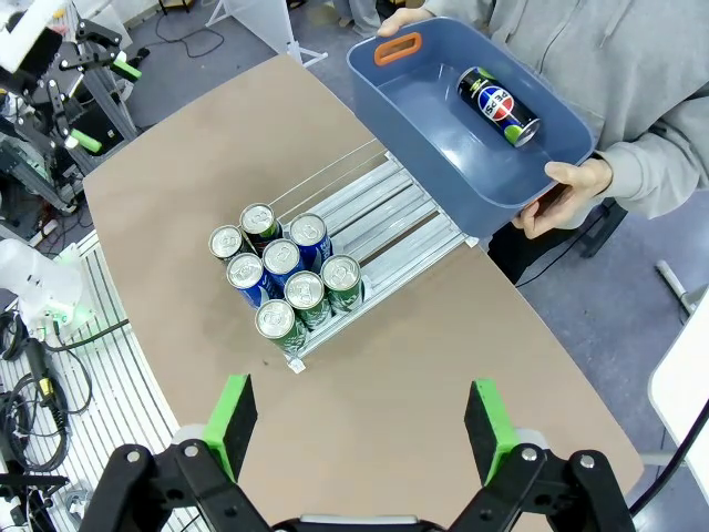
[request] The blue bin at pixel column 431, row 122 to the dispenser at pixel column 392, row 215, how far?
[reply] Roughly 0.206 m in a straight line.
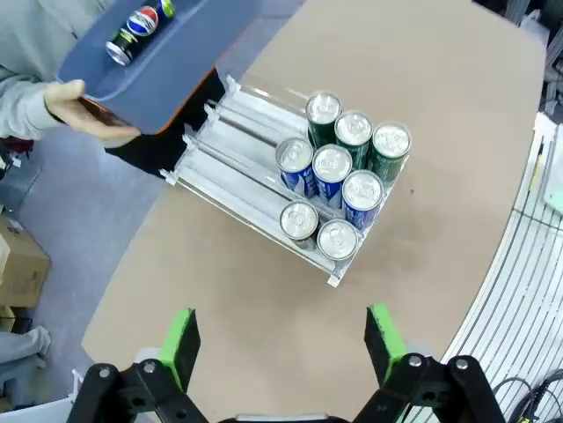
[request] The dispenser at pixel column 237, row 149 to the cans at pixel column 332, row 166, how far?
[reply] Roughly 0.243 m in a straight line.
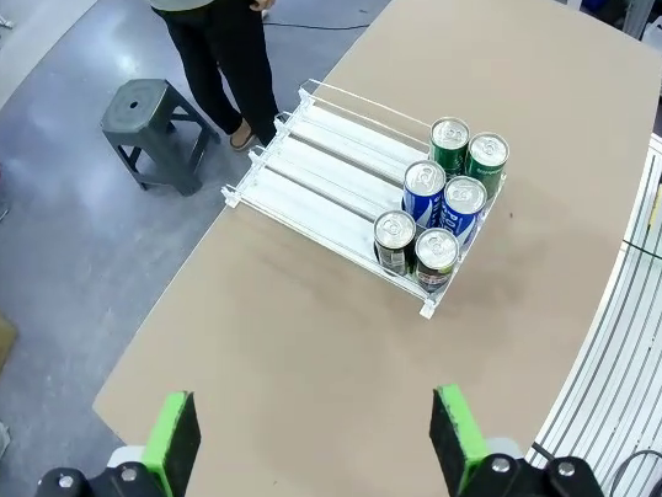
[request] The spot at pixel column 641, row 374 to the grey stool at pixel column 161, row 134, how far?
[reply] Roughly 1.632 m in a straight line.
